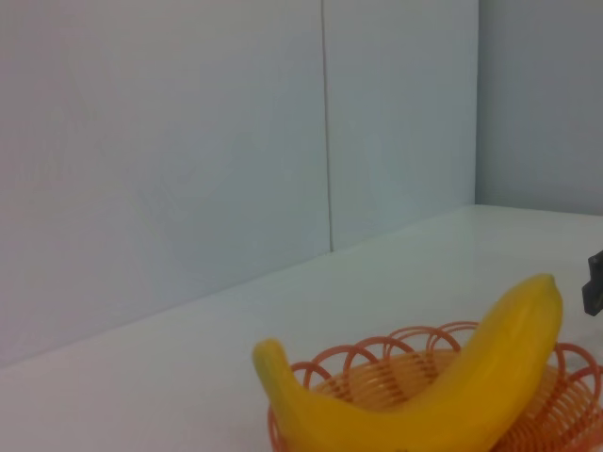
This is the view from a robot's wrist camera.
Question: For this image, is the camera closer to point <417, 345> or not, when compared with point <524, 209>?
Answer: yes

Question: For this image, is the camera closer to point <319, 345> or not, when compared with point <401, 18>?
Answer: yes

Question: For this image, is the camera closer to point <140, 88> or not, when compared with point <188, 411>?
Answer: no

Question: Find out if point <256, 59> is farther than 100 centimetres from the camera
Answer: no

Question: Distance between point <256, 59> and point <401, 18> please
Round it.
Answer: approx. 25 centimetres

